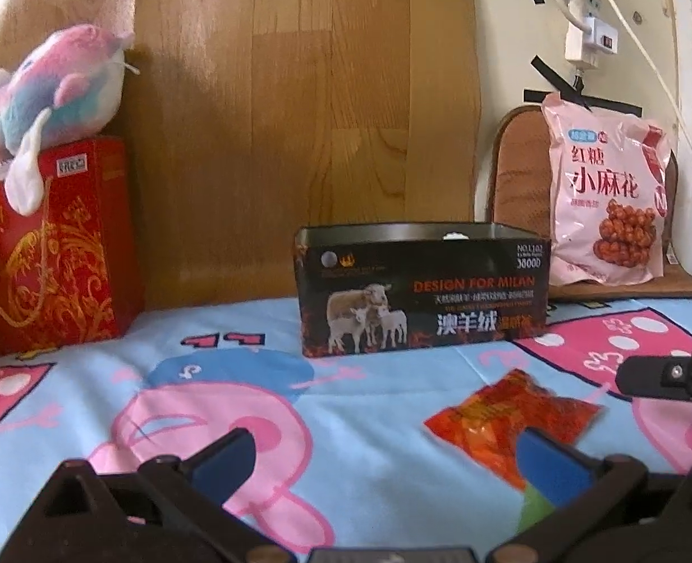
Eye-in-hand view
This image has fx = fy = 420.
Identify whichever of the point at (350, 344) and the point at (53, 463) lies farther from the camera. The point at (350, 344).
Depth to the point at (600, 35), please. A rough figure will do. 39 centimeters.
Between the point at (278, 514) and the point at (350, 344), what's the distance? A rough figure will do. 16 centimeters.
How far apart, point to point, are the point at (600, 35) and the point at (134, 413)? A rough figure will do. 62 centimeters.
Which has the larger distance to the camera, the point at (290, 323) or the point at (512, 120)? The point at (512, 120).
